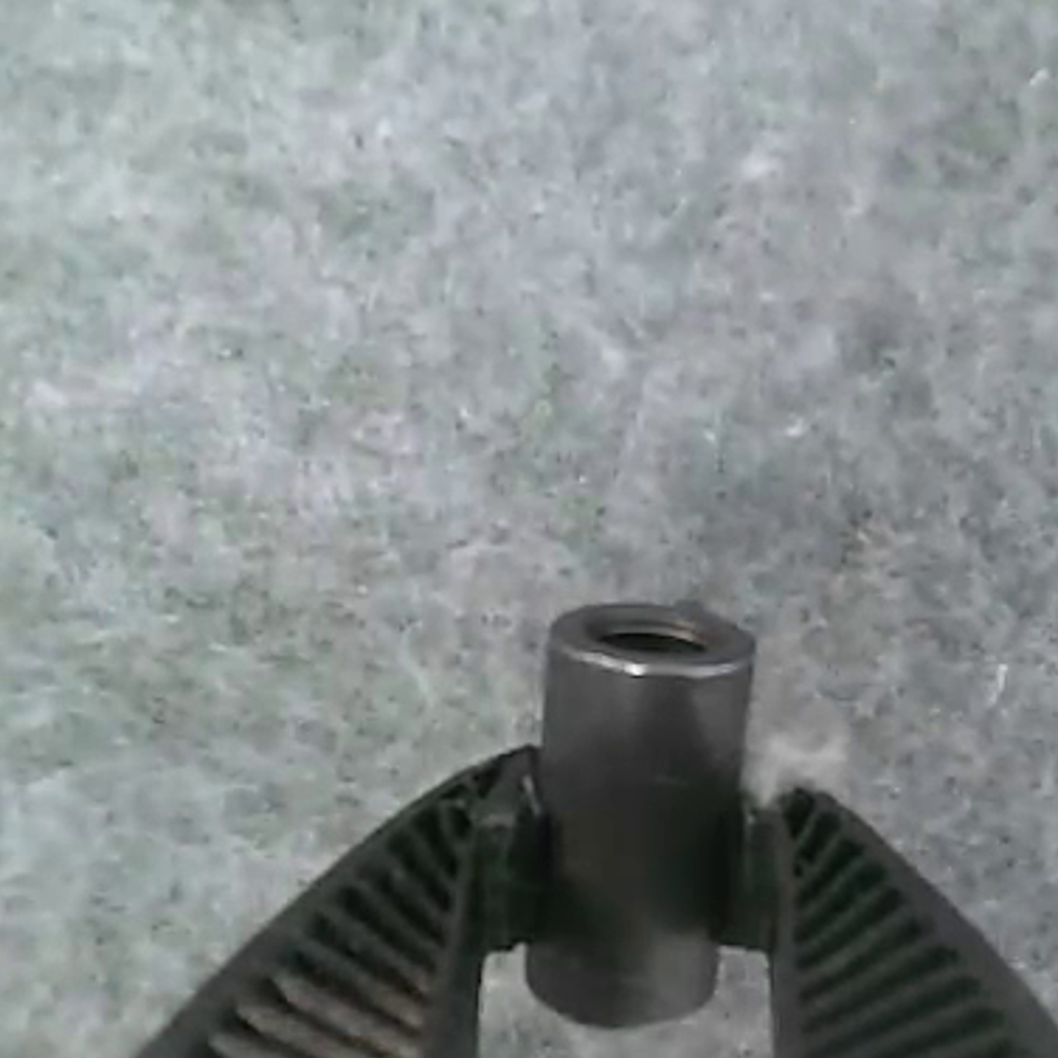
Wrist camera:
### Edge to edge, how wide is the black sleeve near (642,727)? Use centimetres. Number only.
2

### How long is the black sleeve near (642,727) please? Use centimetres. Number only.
4

